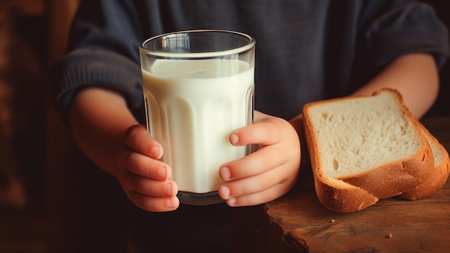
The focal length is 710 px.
To grasp the slice of white bread @ <365, 149>, what opening width is needed, in centimeters?
9.4 centimetres
Can you estimate how long the glass of milk @ <198, 104> is, in centimeters?
12.1 centimetres
Please estimate the real-world length of the glass rim @ <197, 55>, taking its longest visible dimension. In centimeters, please.
8.0 centimetres
How far into the scene is the glass of milk @ <198, 104>, counting from the camera, in centimeters?
48.3 centimetres
Tell me which of the glass rim @ <197, 55> and the slice of white bread @ <365, 149> sits nearer to the lens.
the glass rim
